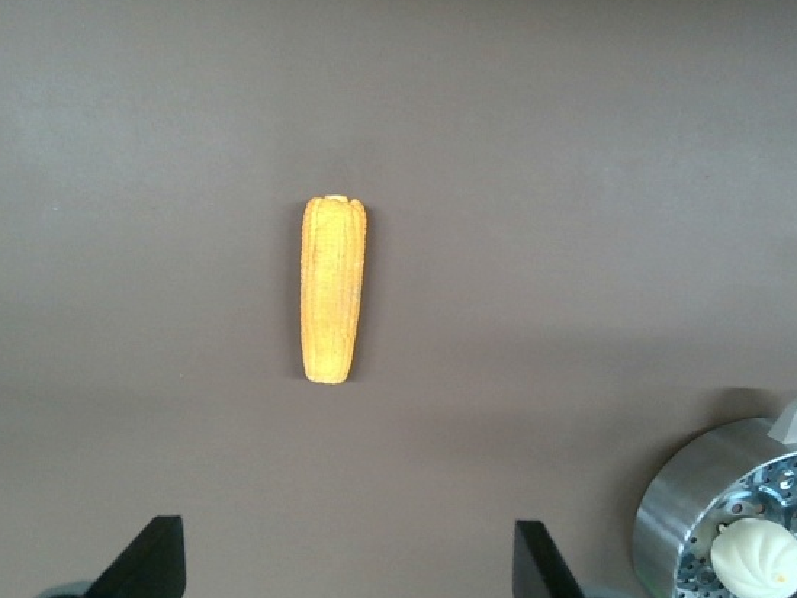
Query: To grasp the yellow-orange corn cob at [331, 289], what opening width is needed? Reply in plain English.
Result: The yellow-orange corn cob at [331, 289] is roughly 5.0 centimetres across.
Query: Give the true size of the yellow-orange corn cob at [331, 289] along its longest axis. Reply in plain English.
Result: The object referred to as the yellow-orange corn cob at [331, 289] is roughly 15.5 centimetres long.
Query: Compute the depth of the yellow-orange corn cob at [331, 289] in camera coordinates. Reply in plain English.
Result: The yellow-orange corn cob at [331, 289] has a depth from the camera of 44.6 centimetres.
